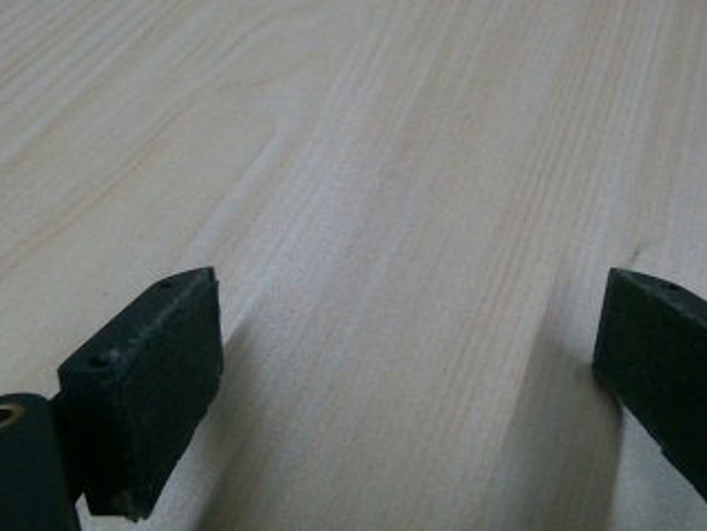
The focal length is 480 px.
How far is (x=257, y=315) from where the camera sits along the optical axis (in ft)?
0.35

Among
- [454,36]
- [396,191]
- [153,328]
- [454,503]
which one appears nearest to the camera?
[153,328]

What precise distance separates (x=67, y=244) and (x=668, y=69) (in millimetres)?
178

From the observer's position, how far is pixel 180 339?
73mm

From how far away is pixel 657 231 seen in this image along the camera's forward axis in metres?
0.12

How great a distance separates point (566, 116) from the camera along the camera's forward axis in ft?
0.45

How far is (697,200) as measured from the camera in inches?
4.73

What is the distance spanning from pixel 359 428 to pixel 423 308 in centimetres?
3.0

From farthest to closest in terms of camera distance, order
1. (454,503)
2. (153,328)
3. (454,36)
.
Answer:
(454,36), (454,503), (153,328)

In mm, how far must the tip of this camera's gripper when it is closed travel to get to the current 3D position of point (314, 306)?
22

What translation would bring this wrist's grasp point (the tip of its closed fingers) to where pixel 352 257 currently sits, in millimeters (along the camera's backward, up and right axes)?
(-1, 9, -13)

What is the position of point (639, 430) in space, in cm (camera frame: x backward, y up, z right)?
(-9.4, -3.3, 5.8)

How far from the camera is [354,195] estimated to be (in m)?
0.12

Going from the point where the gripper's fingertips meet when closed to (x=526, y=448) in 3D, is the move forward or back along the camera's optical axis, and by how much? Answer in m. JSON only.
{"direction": "back", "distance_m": 0.020}

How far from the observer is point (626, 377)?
8.1cm

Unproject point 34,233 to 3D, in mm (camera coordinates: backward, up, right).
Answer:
(-120, 8, -79)

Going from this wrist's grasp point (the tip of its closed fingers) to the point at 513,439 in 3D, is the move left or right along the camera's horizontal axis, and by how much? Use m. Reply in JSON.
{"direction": "right", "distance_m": 0.019}

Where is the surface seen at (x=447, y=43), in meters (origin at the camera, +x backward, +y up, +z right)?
(-0.151, 0.071, 0.030)

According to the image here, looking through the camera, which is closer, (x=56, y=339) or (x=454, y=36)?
(x=56, y=339)

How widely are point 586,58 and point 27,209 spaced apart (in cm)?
16.6

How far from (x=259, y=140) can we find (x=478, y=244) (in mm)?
66

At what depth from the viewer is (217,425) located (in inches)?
3.82

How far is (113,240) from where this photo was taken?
4.67 inches

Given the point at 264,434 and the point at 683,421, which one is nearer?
the point at 683,421

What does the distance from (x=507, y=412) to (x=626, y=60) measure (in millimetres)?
119

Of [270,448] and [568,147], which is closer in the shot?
[270,448]

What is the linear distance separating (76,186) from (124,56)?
51mm
